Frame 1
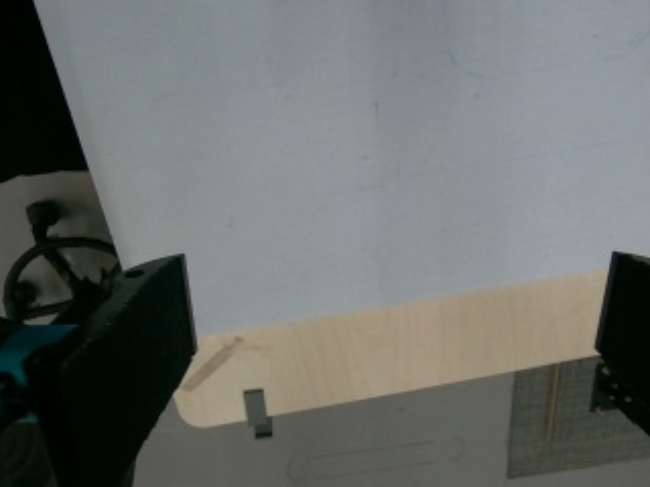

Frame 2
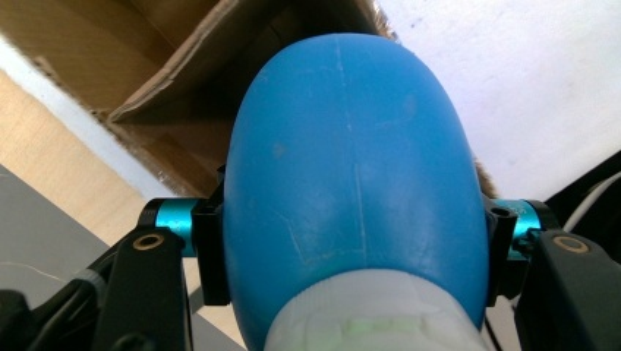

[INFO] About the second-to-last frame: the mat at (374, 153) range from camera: 15.0 in
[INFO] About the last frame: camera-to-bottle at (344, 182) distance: 2.7 in
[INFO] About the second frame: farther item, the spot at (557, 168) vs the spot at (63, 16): The spot at (557, 168)
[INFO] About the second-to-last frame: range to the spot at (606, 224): 16.5 in
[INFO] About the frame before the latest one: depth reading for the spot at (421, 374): 18.8 in
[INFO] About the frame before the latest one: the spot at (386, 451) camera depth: 52.5 in
